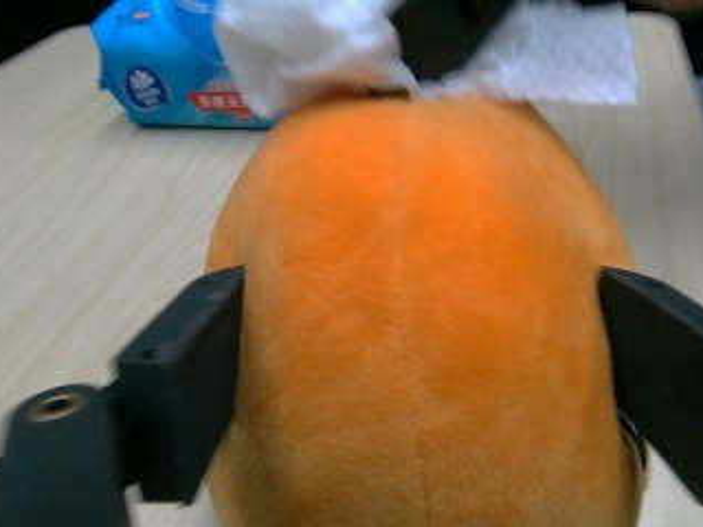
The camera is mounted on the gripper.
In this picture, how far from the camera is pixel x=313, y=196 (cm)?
8.2 centimetres
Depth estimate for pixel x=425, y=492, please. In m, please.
0.063 metres
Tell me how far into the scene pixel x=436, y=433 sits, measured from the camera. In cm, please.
6.5 centimetres
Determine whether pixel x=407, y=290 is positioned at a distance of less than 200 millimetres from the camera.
yes
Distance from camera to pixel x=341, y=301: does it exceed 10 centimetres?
no
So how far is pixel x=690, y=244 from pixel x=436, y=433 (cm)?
19.5 centimetres
